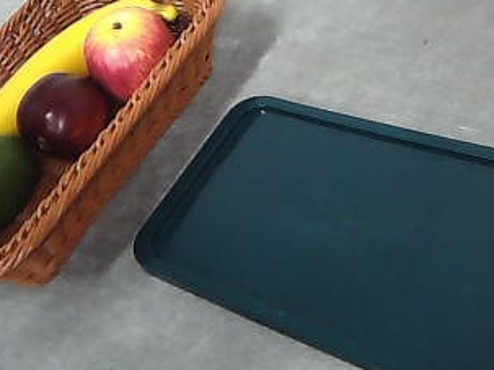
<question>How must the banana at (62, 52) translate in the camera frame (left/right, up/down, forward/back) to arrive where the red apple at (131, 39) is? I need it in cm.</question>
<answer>Right 6.2 centimeters / up 0.2 centimeters / back 4.5 centimeters.</answer>
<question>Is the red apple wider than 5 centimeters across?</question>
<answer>Yes.</answer>
